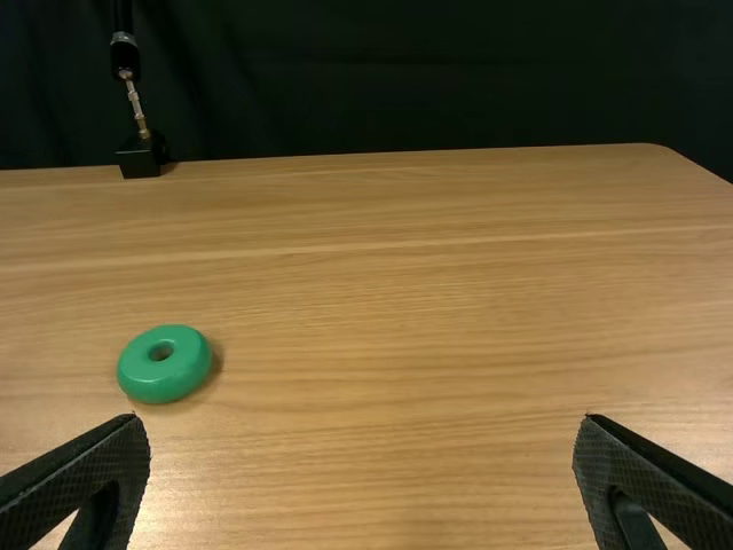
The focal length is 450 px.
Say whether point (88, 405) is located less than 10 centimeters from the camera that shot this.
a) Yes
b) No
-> b
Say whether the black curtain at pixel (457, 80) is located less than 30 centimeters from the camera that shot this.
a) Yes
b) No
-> b
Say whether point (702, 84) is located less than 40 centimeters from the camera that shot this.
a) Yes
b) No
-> b
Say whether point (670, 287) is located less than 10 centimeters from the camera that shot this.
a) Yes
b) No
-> b
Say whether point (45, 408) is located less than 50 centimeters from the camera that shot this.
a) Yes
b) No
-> a
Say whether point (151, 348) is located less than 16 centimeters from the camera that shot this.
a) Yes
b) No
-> b
